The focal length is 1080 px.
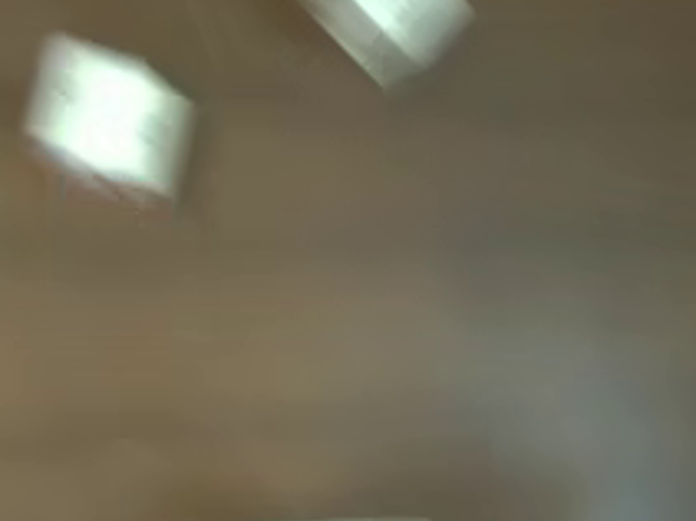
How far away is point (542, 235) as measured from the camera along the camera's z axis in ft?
1.29

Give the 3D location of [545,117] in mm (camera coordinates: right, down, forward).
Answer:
(71, -51, 400)

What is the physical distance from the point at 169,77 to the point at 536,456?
183mm

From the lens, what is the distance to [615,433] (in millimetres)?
397

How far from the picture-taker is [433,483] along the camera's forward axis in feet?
1.20

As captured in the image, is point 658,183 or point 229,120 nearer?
point 229,120

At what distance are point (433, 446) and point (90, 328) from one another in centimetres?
12.4

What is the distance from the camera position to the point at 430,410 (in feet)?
1.21

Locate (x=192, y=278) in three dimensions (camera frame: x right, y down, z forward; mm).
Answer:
(-50, 6, 342)

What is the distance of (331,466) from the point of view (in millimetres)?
353

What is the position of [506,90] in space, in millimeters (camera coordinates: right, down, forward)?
(56, -60, 395)

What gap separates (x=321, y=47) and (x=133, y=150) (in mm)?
88

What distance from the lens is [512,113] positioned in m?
0.40

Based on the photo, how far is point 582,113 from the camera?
0.41 metres

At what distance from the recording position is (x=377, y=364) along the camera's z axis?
0.36 metres

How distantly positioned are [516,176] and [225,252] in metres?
0.11

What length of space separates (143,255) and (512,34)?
0.16 meters

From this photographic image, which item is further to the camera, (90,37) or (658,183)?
(658,183)

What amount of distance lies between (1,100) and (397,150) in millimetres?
132

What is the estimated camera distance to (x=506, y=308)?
38.5 centimetres
